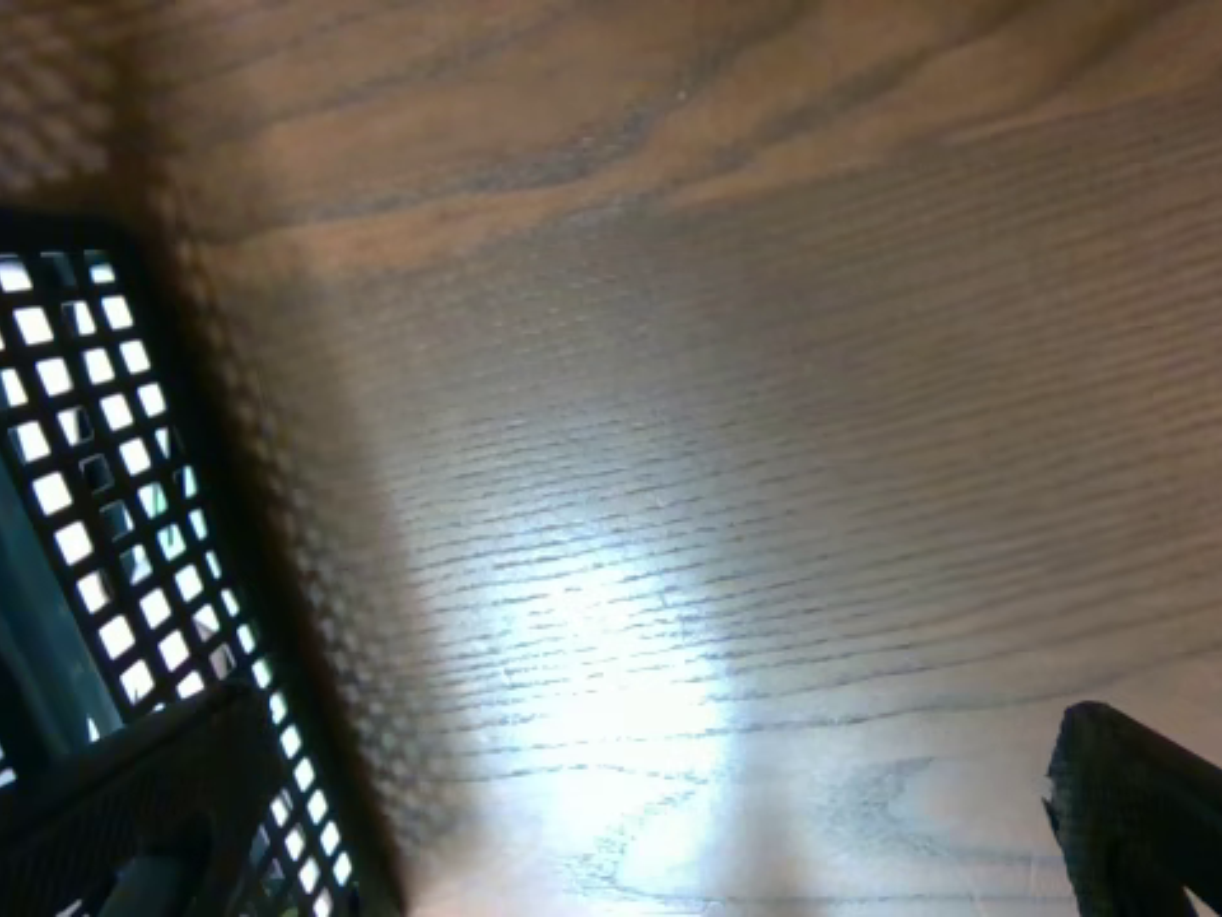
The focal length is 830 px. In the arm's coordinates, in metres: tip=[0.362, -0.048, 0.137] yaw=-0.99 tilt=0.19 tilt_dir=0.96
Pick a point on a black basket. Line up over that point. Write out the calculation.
Black basket: at (72, 526)
Where the gripper would land: (696, 446)
Offset right in the picture ~ -0.140 m
Offset up in the picture ~ -0.006 m
Picture right, in the arm's axes = (cos(yaw), sin(yaw)) = (cos(-0.99), sin(-0.99)) = (0.549, -0.836)
Picture up, in the arm's axes = (-sin(yaw), cos(yaw)) = (0.836, 0.549)
Move = offset right * picture right + offset up * picture up = -0.140 * (0.549, -0.836) + (-0.006) * (0.836, 0.549) = (-0.082, 0.114) m
Target = tip + move = (0.362, -0.048) + (-0.082, 0.114) = (0.280, 0.066) m
Distance to move = sqrt((-0.082)**2 + 0.114**2) = 0.140 m
Lined up before the move (within 0.02 m)? 0.140 >= 0.02, so no
